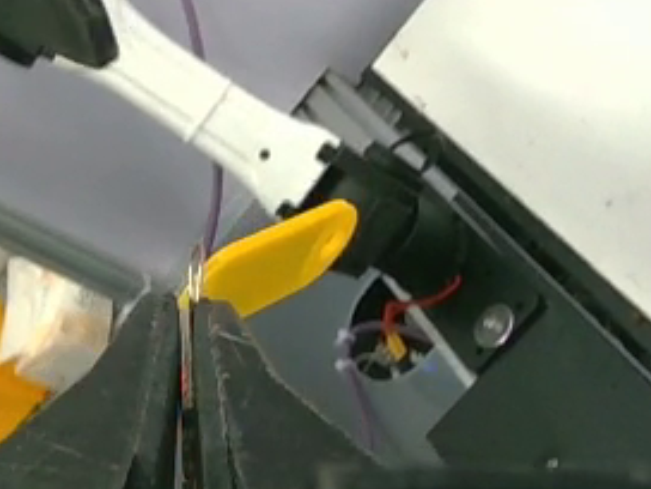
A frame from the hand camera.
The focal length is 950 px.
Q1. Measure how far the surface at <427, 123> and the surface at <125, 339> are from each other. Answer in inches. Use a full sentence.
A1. The distance of the surface at <427, 123> from the surface at <125, 339> is about 27.8 inches.

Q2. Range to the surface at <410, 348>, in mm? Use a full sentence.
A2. From where the picture was taken, the surface at <410, 348> is about 705 millimeters away.

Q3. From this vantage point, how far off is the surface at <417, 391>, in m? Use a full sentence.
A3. The z-distance from the camera to the surface at <417, 391> is 0.687 meters.

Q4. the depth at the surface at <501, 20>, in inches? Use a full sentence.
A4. In this image, the depth of the surface at <501, 20> is roughly 31.2 inches.

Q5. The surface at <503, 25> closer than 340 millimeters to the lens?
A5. no

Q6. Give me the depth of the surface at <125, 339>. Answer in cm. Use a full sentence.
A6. From the lens, the surface at <125, 339> is about 11.7 centimeters away.

